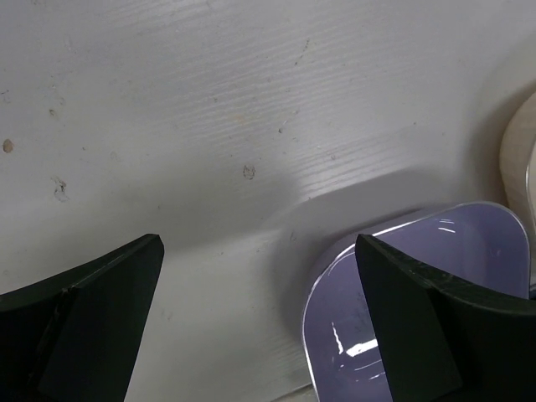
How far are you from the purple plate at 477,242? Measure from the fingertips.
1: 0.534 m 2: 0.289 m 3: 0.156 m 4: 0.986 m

3

